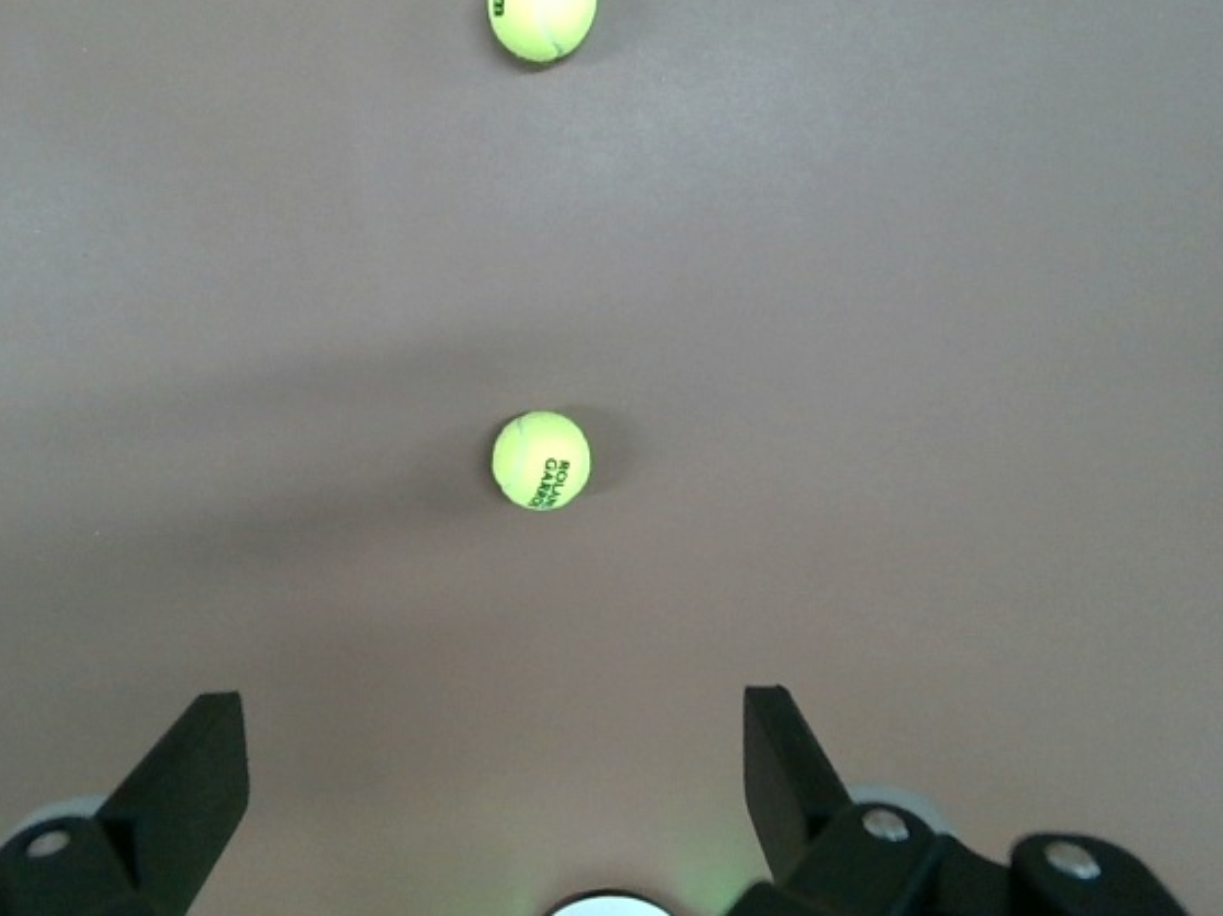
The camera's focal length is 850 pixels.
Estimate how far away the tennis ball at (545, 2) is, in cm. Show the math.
Actual size: about 6.6 cm
Opposite edges: (487, 2), (595, 2)
Size in pixels = 595 - 487 = 108 px
Distance = focal length * actual size / size in pixels = 850 * 6.6 / 108 = 51.9 cm
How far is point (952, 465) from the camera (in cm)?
63.3
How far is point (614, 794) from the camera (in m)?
0.693
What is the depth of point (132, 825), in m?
0.113
